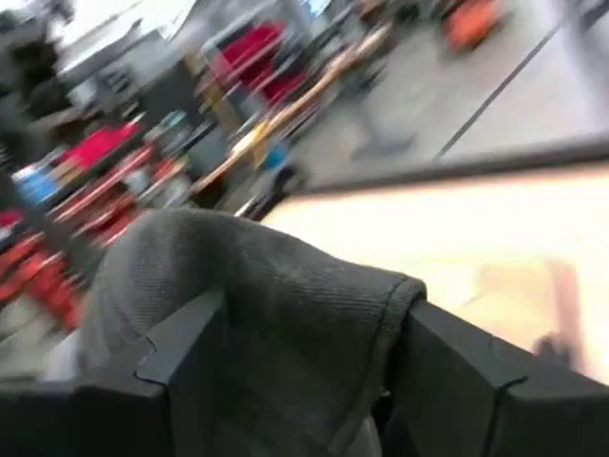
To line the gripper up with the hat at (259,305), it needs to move 1.1 centimeters left.
